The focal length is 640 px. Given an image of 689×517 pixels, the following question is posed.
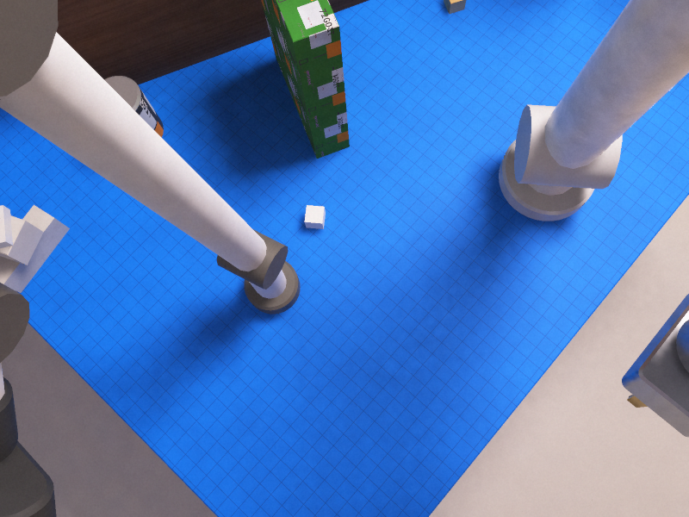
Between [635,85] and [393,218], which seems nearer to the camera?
[635,85]

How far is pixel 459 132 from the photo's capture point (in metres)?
0.990

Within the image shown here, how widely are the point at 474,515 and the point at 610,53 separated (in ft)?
4.473

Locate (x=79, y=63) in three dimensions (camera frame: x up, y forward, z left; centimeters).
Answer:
(9.7, 31.6, 13.1)

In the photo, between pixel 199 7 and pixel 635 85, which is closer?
pixel 635 85

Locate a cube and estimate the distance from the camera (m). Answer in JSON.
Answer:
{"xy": [314, 217], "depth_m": 0.934}

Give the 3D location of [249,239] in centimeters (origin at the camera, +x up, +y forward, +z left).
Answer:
(1.9, 65.9, 9.8)

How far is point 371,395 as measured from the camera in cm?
88.6

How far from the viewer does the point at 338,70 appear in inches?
30.76

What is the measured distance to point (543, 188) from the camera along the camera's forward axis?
902 millimetres

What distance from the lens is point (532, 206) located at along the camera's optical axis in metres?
0.915

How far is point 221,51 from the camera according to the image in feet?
3.413

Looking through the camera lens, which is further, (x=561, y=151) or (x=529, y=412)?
(x=529, y=412)

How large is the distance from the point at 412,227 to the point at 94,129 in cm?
65.3

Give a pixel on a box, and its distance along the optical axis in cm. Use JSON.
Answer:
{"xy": [312, 68], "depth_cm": 75.8}

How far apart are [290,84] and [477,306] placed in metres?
0.426

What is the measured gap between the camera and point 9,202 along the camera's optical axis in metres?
0.992

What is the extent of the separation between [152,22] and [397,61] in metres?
0.380

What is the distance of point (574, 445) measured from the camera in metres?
1.678
